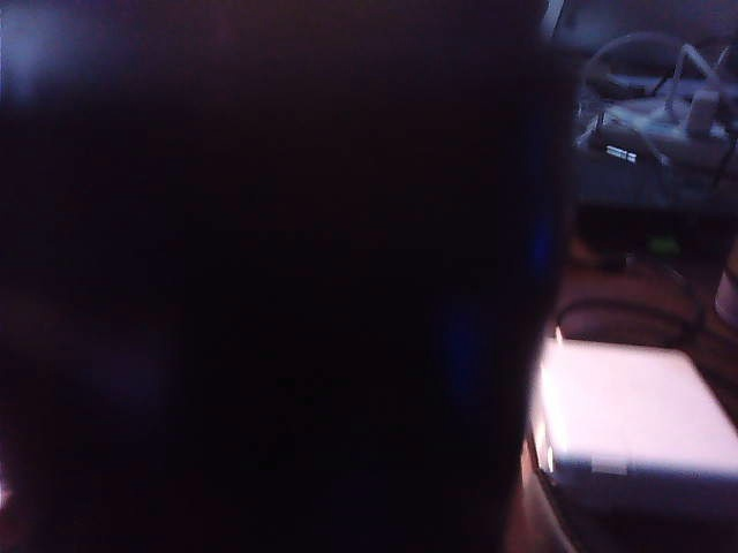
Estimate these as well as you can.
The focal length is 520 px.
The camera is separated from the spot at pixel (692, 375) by 24 centimetres.
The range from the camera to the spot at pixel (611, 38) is 100 centimetres.
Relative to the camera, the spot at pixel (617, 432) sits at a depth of 21 centimetres.
